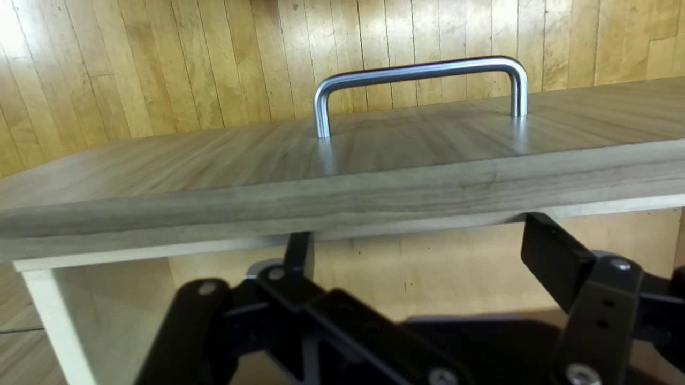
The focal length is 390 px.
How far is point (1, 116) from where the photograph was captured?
932 millimetres

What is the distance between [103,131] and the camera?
0.940m

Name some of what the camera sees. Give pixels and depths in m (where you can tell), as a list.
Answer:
- plank floor (160, 79): 0.899 m
- silver handle (423, 71)
- pale inner wall (395, 267)

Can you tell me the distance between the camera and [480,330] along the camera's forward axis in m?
0.092

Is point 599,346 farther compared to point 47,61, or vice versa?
point 47,61

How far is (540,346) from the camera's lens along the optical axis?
0.281 ft

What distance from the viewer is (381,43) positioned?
869 mm

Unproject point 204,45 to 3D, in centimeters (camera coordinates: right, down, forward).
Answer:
(-31.6, -31.8, 87.3)

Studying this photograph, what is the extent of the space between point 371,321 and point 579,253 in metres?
0.076

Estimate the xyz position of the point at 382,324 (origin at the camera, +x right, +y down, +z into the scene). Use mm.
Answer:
(8, 29, 84)

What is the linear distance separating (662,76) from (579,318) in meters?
1.085

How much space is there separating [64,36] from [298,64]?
0.524 metres

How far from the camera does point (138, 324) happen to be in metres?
0.224

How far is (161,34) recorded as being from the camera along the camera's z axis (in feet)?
2.847

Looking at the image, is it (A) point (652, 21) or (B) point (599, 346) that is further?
(A) point (652, 21)

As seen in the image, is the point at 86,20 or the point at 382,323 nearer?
the point at 382,323

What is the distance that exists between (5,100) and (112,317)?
40.41 inches

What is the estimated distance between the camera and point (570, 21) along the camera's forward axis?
0.853 m
